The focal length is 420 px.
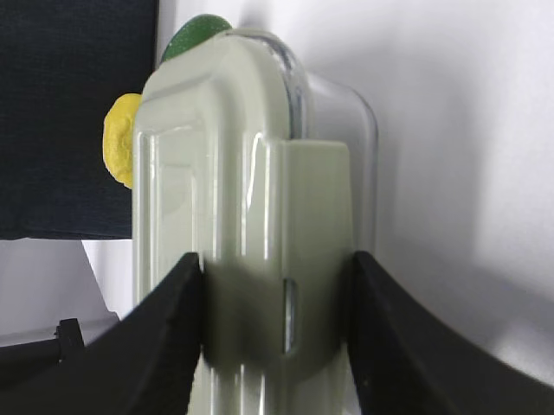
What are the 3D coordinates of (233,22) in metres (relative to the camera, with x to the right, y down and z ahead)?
(-0.025, -0.092, 0.230)

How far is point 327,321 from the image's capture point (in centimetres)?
10.3

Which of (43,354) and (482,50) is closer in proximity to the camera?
(482,50)

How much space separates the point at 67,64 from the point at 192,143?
0.233m

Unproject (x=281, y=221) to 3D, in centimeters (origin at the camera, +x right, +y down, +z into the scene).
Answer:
(0.1, 0.7, 9.5)

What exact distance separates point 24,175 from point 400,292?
31.0 centimetres

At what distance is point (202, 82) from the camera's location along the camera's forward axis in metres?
0.116

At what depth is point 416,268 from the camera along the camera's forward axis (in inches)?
5.25

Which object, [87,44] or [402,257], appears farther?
[87,44]

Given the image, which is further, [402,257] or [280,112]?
[402,257]

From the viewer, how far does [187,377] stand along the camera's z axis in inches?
3.69

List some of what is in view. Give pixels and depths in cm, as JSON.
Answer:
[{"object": "lunch box", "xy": [235, 173], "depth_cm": 10.4}]

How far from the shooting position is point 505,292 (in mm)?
110

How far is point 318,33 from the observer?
6.69 inches

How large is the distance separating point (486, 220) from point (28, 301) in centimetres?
107.0

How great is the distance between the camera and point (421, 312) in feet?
0.280

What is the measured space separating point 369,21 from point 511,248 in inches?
3.43

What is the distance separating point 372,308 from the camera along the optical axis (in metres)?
0.090
